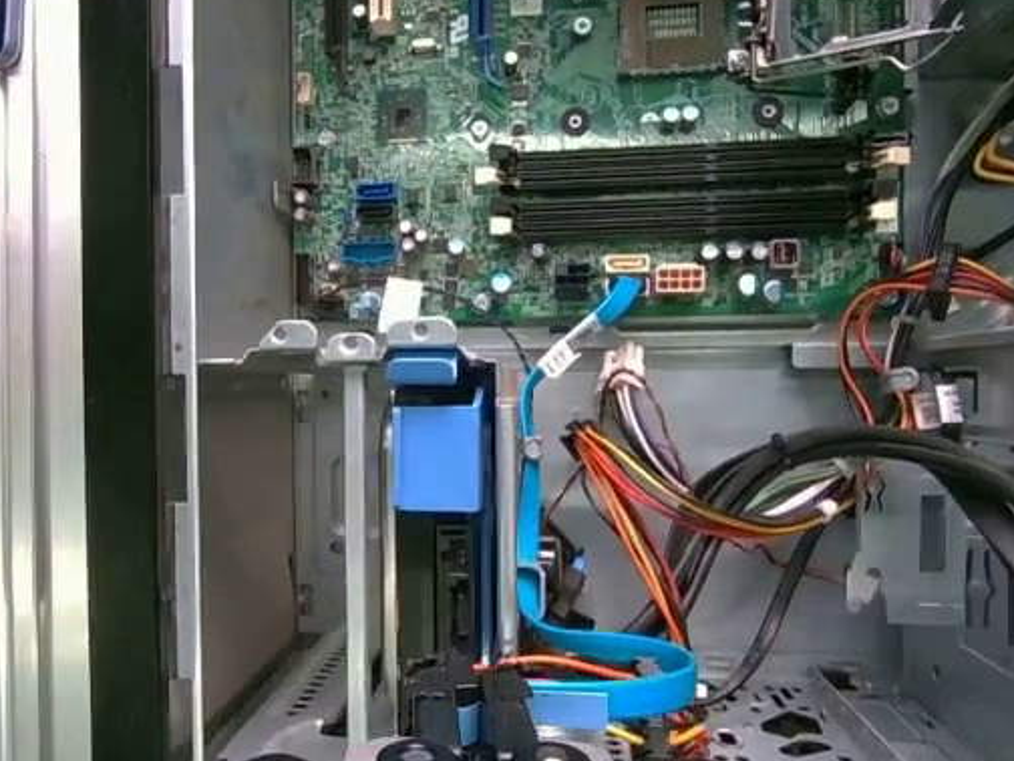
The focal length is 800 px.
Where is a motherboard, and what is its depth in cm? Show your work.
Position in the image: (536, 117)
Opposite edges: (294, 115), (906, 115)
Size in pixels = 906 - 294 = 612 px
True size ≈ 24.5 cm
Distance = focal length · true size / size in pixels = 800 · 24.5 / 612 = 32.0 cm
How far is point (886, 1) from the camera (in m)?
0.302
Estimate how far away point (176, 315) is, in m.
0.197
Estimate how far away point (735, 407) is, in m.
0.328
